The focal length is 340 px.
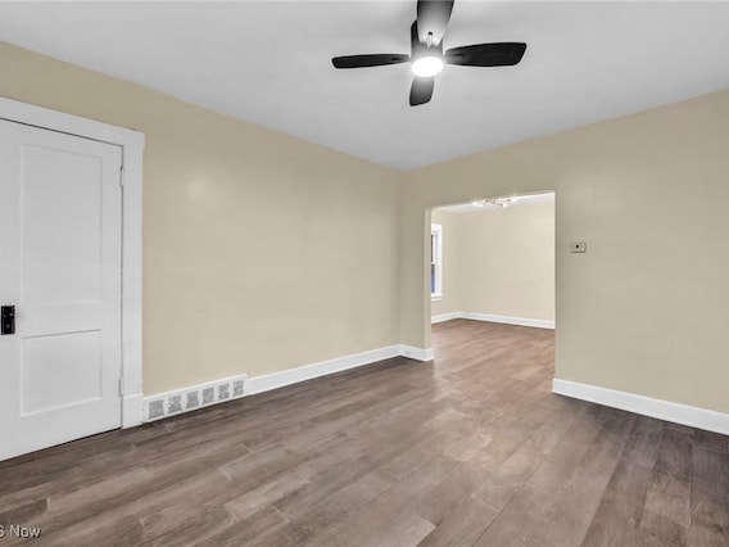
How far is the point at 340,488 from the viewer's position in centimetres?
201

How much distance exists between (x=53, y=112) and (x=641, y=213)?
4.71 metres

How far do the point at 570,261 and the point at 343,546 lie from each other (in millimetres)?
3160

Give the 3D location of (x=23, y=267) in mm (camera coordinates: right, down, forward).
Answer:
(-2267, -39, 2382)

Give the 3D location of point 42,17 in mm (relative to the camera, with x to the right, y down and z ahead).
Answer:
(-1876, -1500, 2085)

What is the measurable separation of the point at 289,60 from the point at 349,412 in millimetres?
2820

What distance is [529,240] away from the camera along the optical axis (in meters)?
7.32

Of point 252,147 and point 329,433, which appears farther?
point 252,147

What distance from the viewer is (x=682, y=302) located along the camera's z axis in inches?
108

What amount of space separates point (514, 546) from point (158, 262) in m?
3.10

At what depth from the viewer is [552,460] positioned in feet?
7.35

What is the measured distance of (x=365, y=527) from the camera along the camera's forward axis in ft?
5.60

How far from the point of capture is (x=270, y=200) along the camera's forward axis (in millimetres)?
3605

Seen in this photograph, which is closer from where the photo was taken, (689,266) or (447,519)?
(447,519)

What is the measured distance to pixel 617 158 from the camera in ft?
10.0

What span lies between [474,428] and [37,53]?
4.16 meters

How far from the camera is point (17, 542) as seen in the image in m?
1.66

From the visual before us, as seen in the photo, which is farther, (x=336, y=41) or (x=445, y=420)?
(x=445, y=420)

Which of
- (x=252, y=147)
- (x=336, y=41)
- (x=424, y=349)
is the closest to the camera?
(x=336, y=41)

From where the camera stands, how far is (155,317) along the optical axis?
293 centimetres

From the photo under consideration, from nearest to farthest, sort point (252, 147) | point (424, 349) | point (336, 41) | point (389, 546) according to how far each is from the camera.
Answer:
point (389, 546), point (336, 41), point (252, 147), point (424, 349)

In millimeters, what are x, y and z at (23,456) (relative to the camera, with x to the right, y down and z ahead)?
(-2267, 1221, 2382)

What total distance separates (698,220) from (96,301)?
15.7ft
